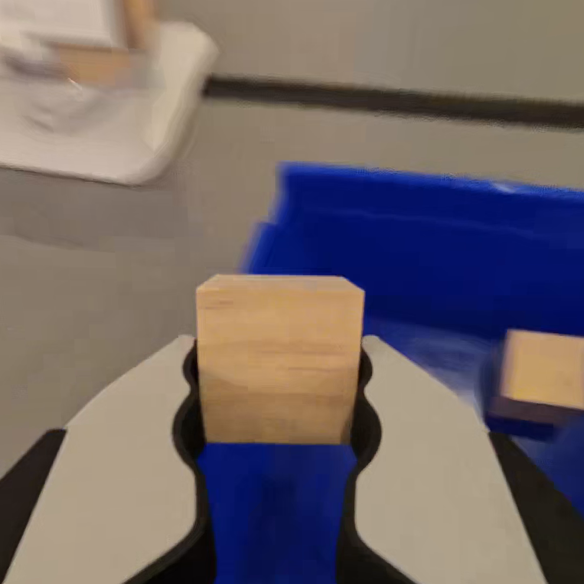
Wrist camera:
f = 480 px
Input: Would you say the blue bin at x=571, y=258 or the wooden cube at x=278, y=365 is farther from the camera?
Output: That's the blue bin.
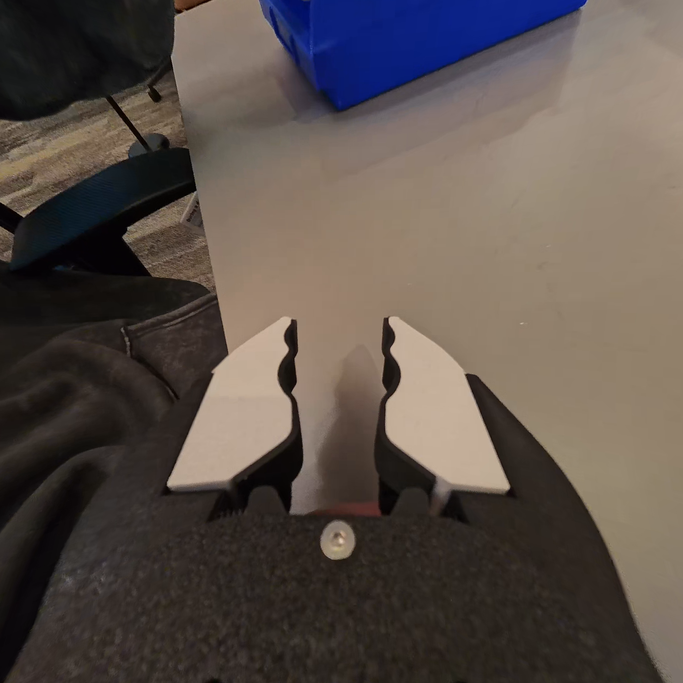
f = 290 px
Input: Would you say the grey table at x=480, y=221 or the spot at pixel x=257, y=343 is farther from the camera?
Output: That's the grey table at x=480, y=221.
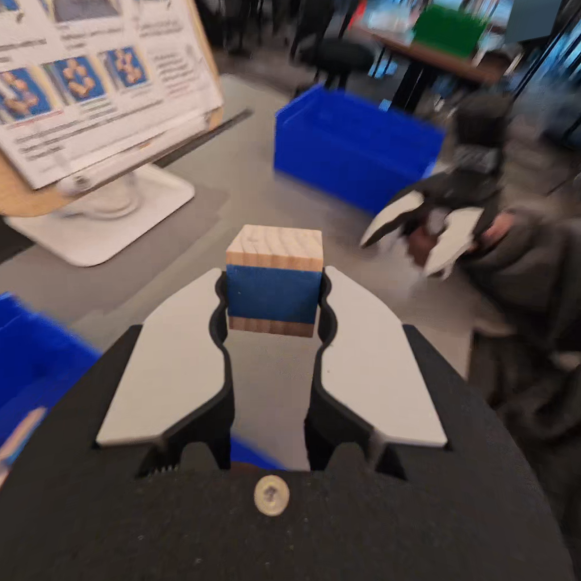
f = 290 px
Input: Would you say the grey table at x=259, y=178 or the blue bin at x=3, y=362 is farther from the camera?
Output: That's the grey table.
